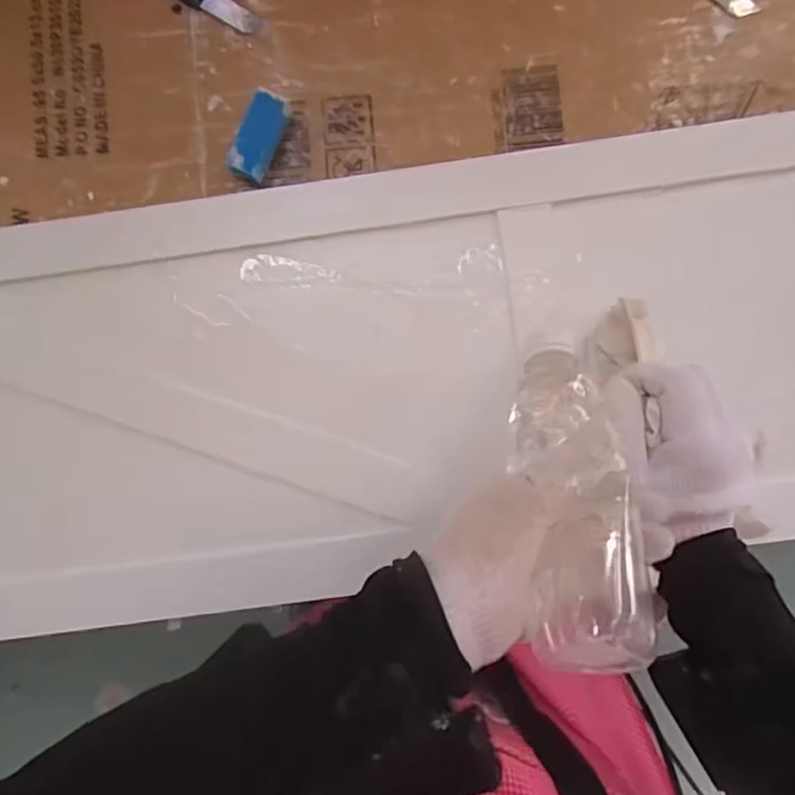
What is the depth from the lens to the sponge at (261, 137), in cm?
44.3
